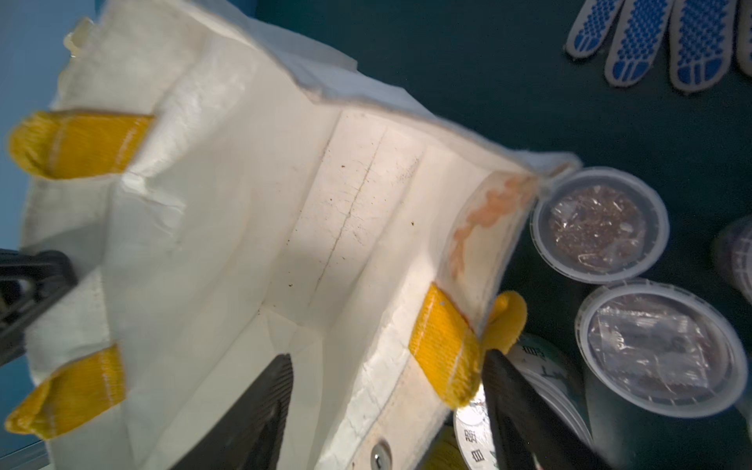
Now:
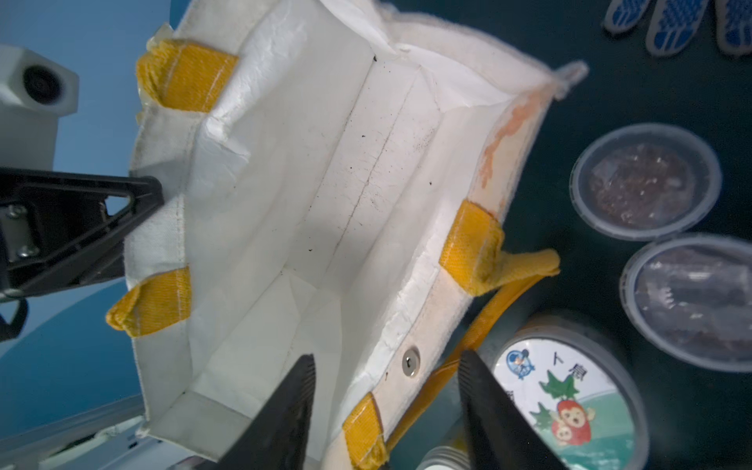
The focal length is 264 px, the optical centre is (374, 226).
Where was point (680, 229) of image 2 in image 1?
[630, 276]
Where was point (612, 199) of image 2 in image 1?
[570, 239]
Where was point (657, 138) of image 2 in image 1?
[612, 182]
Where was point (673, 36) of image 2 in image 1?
[630, 67]
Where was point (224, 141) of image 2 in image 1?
[148, 195]
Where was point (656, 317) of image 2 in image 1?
[606, 358]
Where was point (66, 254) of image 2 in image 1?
moved
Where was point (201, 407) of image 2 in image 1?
out of view
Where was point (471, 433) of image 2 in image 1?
on the gripper
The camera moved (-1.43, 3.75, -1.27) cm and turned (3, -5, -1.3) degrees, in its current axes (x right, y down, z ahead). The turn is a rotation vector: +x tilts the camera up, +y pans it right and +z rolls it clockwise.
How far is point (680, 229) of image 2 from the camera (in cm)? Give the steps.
Match in image 1: (630, 276)
Lens distortion: small
With the camera's turn undone = (630, 276) rotated by (-3, 5, 1.3) degrees = (681, 303)
Shift in y = 303 - 229 = 74 px
Pixels from centre = 303 - 226 = 77 px
Depth = (focal length * move down - pixels from centre * move ahead) / shift = (264 * 3.75 - 77 * (-1.27)) / 74 = (990 - (-97.79)) / 74 = 1087.79 / 74 = 14.7 cm
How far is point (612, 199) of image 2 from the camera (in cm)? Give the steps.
Match in image 1: (570, 239)
Lens distortion: small
With the camera's turn undone = (570, 239) rotated by (-3, 5, 1.3) degrees = (609, 259)
Shift in y = 259 - 199 = 60 px
Pixels from centre = 259 - 226 = 33 px
Depth = (focal length * move down - pixels from centre * move ahead) / shift = (264 * 3.75 - 33 * (-1.27)) / 60 = (990 - (-41.91)) / 60 = 1031.91 / 60 = 17.2 cm
